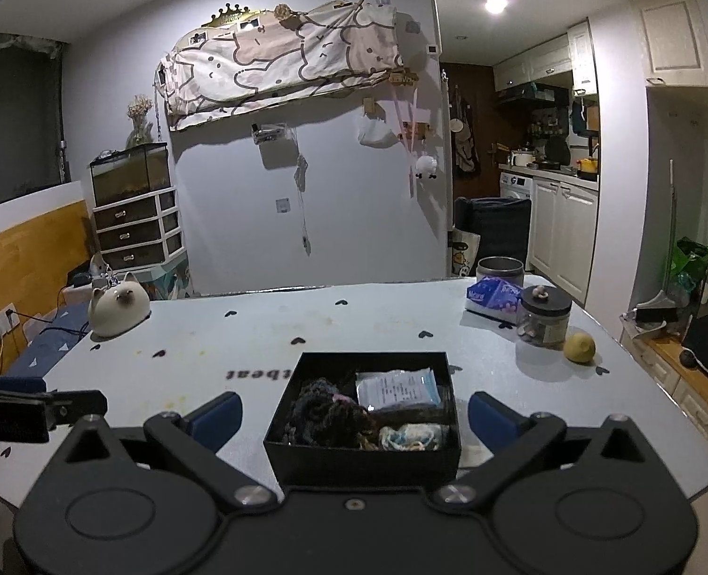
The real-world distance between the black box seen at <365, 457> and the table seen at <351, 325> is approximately 388 millimeters.
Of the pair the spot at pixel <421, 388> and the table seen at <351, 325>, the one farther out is the table seen at <351, 325>.
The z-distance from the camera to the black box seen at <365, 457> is 298 millimeters.
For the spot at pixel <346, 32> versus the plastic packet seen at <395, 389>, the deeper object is the spot at pixel <346, 32>.
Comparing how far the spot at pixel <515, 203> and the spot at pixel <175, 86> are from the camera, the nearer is the spot at pixel <175, 86>.
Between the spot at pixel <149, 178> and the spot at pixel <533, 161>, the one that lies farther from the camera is the spot at pixel <533, 161>.
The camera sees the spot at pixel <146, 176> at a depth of 1127 millimeters.
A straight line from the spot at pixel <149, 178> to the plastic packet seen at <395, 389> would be 1233 millimeters long.
